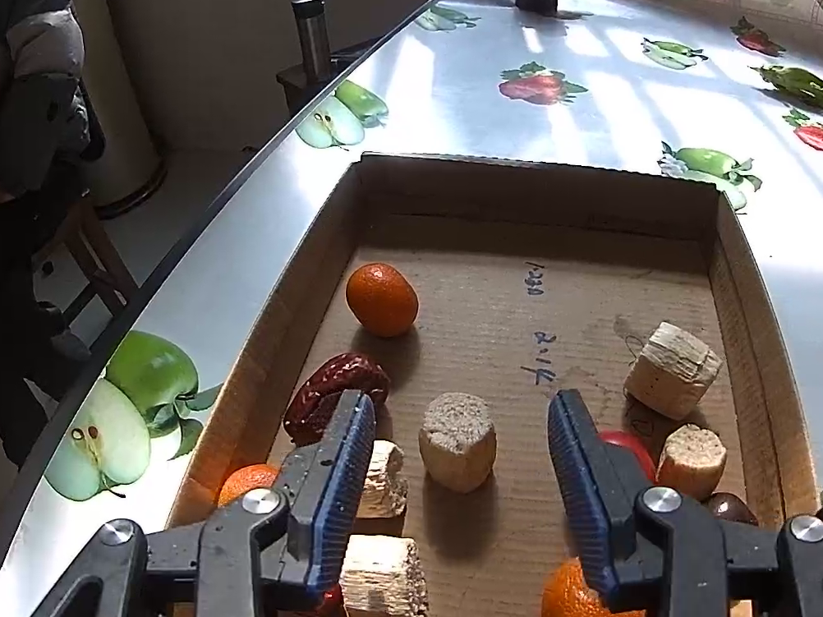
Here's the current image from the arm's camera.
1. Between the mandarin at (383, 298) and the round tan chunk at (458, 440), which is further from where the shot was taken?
the mandarin
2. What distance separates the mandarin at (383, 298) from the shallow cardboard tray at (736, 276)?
about 0.16 meters
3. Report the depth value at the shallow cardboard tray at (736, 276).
about 0.22 meters
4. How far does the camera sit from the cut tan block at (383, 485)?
about 0.15 meters
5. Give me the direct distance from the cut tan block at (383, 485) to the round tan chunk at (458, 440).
about 0.03 meters
